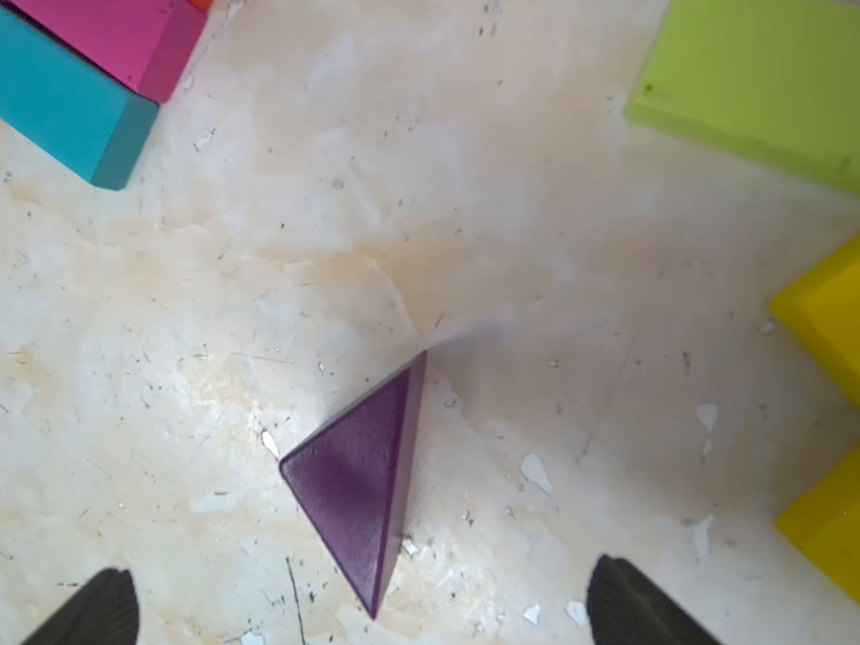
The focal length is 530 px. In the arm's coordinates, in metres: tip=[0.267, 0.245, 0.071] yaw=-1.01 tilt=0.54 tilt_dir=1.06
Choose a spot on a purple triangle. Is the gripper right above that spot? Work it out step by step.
Purple triangle: pixel (344, 472)
Spot straight below the gripper: (399, 523)
Offset right in the picture ~ -0.012 m
Offset up in the picture ~ 0.010 m
Picture right, in the arm's axes = (cos(yaw), sin(yaw)) = (cos(-1.01), sin(-1.01)) = (0.532, -0.847)
Picture up, in the arm's axes = (-sin(yaw), cos(yaw)) = (0.847, 0.532)
Move = offset right * picture right + offset up * picture up = -0.012 * (0.532, -0.847) + 0.010 * (0.847, 0.532) = (0.002, 0.015) m
Target = tip + move = (0.267, 0.245) + (0.002, 0.015) = (0.269, 0.260) m
Distance to move = sqrt(0.002**2 + 0.015**2) = 0.015 m
Lined up (within 0.02 m)? 0.015 < 0.02, so yes
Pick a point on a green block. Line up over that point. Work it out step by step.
Green block: pixel (842, 92)
Spot straight below the gripper: (399, 523)
Offset right in the picture ~ 0.091 m
Offset up in the picture ~ 0.090 m
Picture right, in the arm's axes = (cos(yaw), sin(yaw)) = (cos(-1.01), sin(-1.01)) = (0.532, -0.847)
Picture up, in the arm's axes = (-sin(yaw), cos(yaw)) = (0.847, 0.532)
Move = offset right * picture right + offset up * picture up = 0.091 * (0.532, -0.847) + 0.090 * (0.847, 0.532) = (0.125, -0.029) m
Target = tip + move = (0.267, 0.245) + (0.125, -0.029) = (0.392, 0.216) m
Distance to move = sqrt(0.125**2 + (-0.029)**2) = 0.128 m
Lined up before the move (within 0.02 m)? 0.128 >= 0.02, so no
